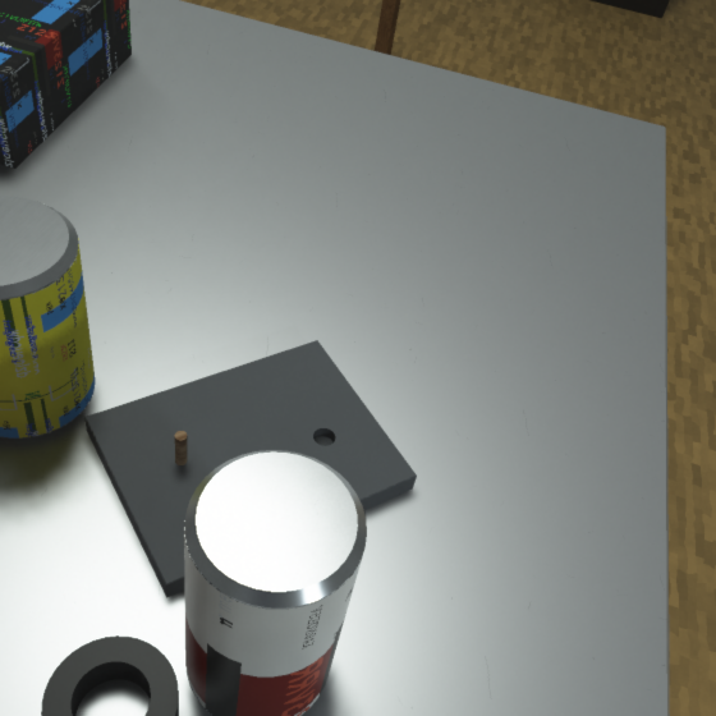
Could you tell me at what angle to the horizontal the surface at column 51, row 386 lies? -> 90°
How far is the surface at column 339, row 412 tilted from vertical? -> 90°
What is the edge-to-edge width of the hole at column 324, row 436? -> 12 millimeters
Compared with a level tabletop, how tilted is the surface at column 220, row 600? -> 90°
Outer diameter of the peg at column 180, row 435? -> 6 millimeters
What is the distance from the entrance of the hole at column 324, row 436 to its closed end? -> 7 millimeters
